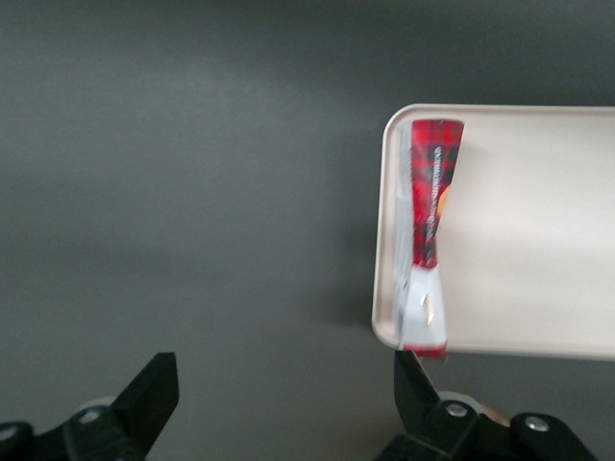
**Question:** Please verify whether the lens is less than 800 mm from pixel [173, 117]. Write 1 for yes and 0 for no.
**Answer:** 1

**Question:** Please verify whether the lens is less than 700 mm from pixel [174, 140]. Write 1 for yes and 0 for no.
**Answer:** 1

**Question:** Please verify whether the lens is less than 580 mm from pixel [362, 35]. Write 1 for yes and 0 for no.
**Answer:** 1

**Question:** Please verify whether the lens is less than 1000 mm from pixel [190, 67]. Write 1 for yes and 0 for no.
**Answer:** 1

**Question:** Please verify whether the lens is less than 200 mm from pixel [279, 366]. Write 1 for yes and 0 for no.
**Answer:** 0

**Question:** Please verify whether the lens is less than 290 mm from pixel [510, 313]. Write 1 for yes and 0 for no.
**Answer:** 0

